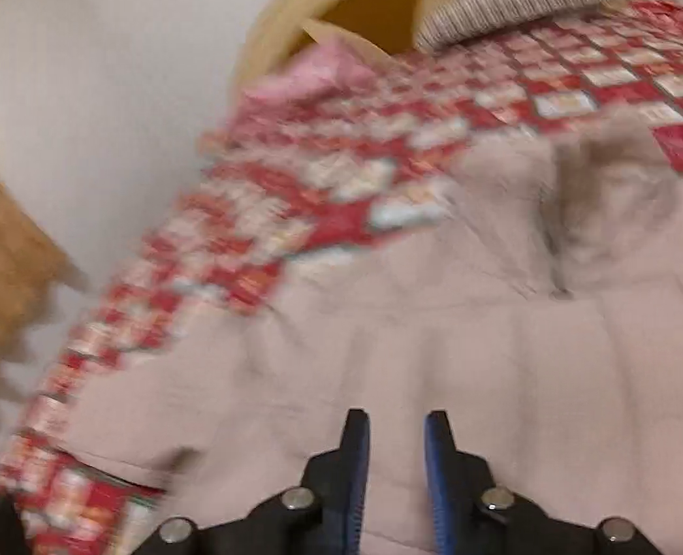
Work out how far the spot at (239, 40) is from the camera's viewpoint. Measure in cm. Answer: 163.2 centimetres.
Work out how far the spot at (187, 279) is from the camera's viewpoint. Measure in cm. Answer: 58.9 centimetres.
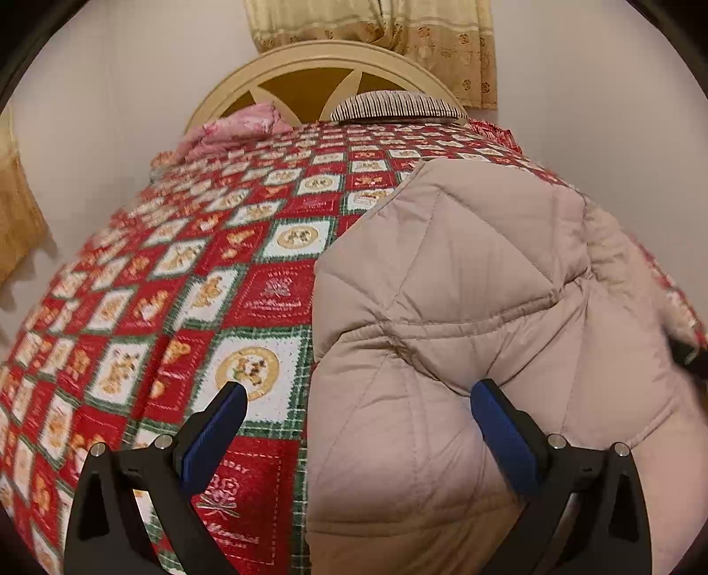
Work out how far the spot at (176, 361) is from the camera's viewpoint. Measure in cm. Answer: 20.6 centimetres.
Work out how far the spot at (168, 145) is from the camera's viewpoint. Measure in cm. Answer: 129.8 centimetres.
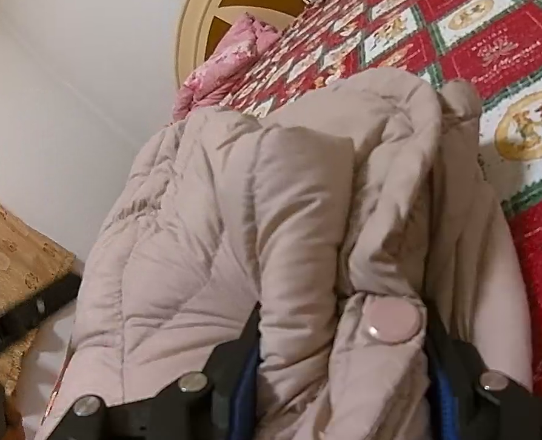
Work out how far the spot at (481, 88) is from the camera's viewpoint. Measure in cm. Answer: 20.0 centimetres.
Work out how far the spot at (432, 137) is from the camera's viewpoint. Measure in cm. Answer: 10.6 centimetres.
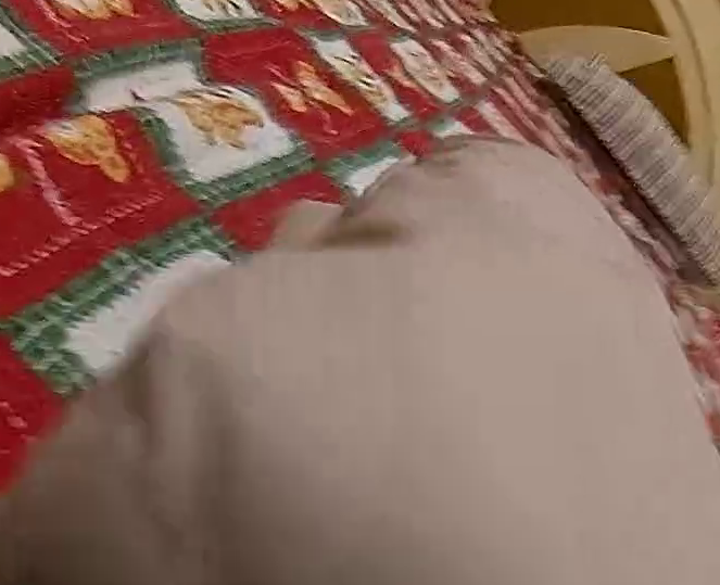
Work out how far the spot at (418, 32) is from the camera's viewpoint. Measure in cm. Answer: 70.1 centimetres.
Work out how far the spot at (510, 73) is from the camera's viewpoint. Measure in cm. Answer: 108.7 centimetres.
